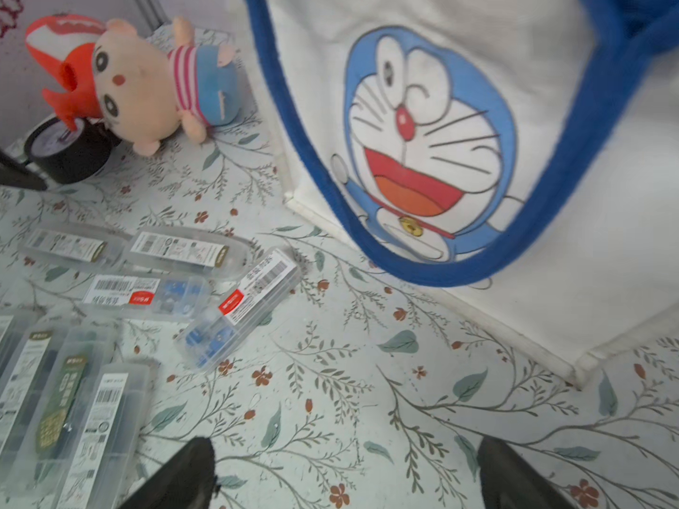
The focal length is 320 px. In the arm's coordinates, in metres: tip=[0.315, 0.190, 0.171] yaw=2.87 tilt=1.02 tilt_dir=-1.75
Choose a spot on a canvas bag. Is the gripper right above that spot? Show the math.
Canvas bag: pixel (674, 231)
Where the gripper would land: (380, 476)
Gap right in the image: about 0.135 m
Gap up in the image: about 0.080 m
Image right, in the arm's axes = (cos(yaw), sin(yaw)) = (cos(2.87), sin(2.87)) = (-0.963, 0.268)
Image up, in the arm's axes = (-sin(yaw), cos(yaw)) = (-0.268, -0.963)
Move = gap right * image right + gap up * image up = 0.135 * (-0.963, 0.268) + 0.080 * (-0.268, -0.963) = (-0.151, -0.041) m
Goal = tip + move = (0.315, 0.190) + (-0.151, -0.041) = (0.164, 0.149) m
Length of the move = sqrt((-0.151)^2 + (-0.041)^2) = 0.156 m
Lined up (within 0.02 m)? 0.156 >= 0.02, so no
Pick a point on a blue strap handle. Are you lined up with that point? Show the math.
Blue strap handle: pixel (642, 28)
Where the gripper would land: (380, 476)
Gap right in the image: about 0.080 m
Gap up in the image: about 0.081 m
Image right, in the arm's axes = (cos(yaw), sin(yaw)) = (cos(2.87), sin(2.87)) = (-0.963, 0.268)
Image up, in the arm's axes = (-sin(yaw), cos(yaw)) = (-0.268, -0.963)
Move = gap right * image right + gap up * image up = 0.080 * (-0.963, 0.268) + 0.081 * (-0.268, -0.963) = (-0.099, -0.057) m
Goal = tip + move = (0.315, 0.190) + (-0.099, -0.057) = (0.216, 0.133) m
Length of the move = sqrt((-0.099)^2 + (-0.057)^2) = 0.114 m
Lined up (within 0.02 m)? 0.114 >= 0.02, so no
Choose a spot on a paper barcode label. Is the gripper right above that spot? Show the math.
Paper barcode label: pixel (181, 249)
Where the gripper would land: (380, 476)
Gap right in the image: about -0.198 m
Gap up in the image: about 0.189 m
Image right, in the arm's axes = (cos(yaw), sin(yaw)) = (cos(2.87), sin(2.87)) = (-0.963, 0.268)
Image up, in the arm's axes = (-sin(yaw), cos(yaw)) = (-0.268, -0.963)
Move = gap right * image right + gap up * image up = -0.198 * (-0.963, 0.268) + 0.189 * (-0.268, -0.963) = (0.140, -0.235) m
Goal = tip + move = (0.315, 0.190) + (0.140, -0.235) = (0.455, -0.045) m
Length of the move = sqrt(0.140^2 + (-0.235)^2) = 0.274 m
Lined up (within 0.02 m)? 0.274 >= 0.02, so no
